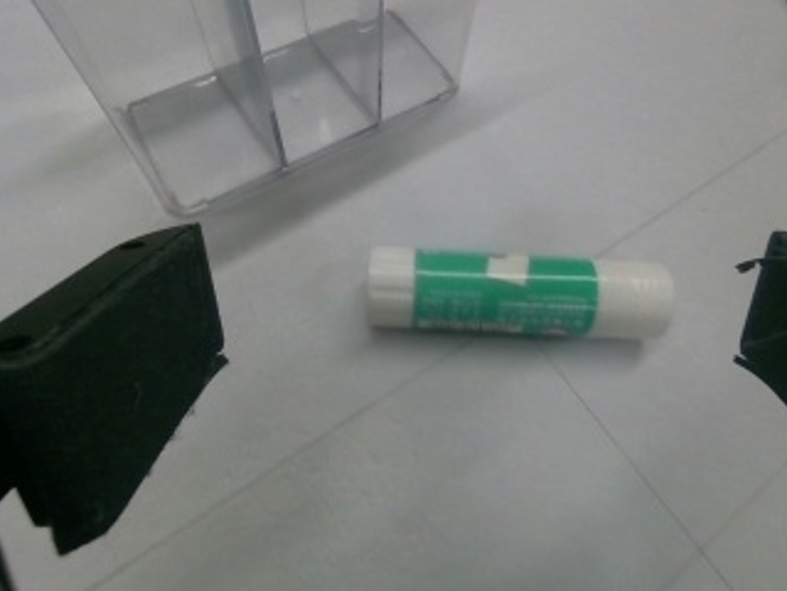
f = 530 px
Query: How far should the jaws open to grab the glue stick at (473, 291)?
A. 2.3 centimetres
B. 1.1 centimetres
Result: A
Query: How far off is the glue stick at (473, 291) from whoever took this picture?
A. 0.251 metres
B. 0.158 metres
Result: B
